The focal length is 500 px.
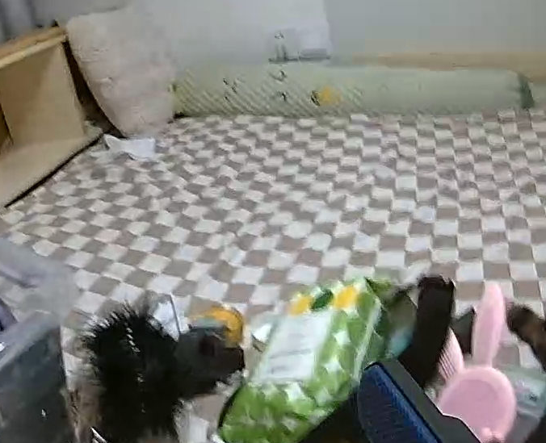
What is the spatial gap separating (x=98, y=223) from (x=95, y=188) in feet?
0.477

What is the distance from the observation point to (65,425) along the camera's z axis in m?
0.409

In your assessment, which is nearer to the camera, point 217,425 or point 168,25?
point 217,425

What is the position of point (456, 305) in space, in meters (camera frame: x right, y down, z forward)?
(0.224, 0.097, 0.566)

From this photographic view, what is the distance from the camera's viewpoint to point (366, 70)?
1.167 metres

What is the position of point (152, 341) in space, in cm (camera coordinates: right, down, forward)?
(-12.0, 12.3, 48.8)

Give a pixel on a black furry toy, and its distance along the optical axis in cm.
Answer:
(146,382), 44.4 cm

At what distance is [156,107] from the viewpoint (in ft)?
3.782

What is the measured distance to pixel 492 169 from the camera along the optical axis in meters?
0.854

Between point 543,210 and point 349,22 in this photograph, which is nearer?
point 543,210

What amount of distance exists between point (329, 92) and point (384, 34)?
0.730ft

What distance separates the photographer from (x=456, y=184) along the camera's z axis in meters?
0.817

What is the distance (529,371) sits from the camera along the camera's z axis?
0.386 meters

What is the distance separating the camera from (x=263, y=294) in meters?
0.636

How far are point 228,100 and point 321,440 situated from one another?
3.243 feet

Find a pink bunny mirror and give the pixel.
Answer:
(480,391)

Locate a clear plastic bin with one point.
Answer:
(15, 374)

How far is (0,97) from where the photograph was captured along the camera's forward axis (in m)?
1.118

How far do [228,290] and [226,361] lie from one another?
0.163 meters

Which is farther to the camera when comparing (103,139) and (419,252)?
(103,139)

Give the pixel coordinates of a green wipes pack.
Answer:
[298,358]
